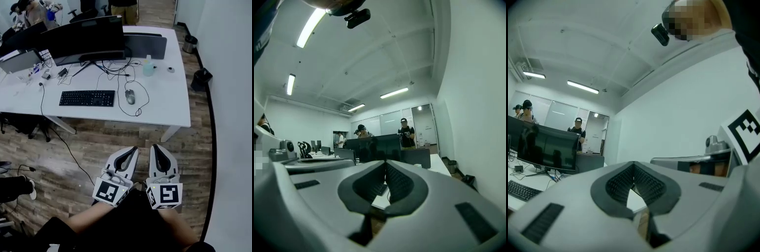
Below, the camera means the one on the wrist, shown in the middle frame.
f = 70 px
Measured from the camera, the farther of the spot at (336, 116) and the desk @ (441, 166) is the spot at (336, 116).
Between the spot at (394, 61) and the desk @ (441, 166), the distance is 3.1 metres.
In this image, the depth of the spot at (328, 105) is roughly 4.2 metres.
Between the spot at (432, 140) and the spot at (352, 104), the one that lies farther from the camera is the spot at (352, 104).
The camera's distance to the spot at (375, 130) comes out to 4.0 metres.
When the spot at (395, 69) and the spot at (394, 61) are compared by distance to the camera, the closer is the spot at (394, 61).
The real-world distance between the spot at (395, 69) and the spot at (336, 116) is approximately 4.5 metres.
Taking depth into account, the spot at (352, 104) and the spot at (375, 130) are 2.3 metres apart.
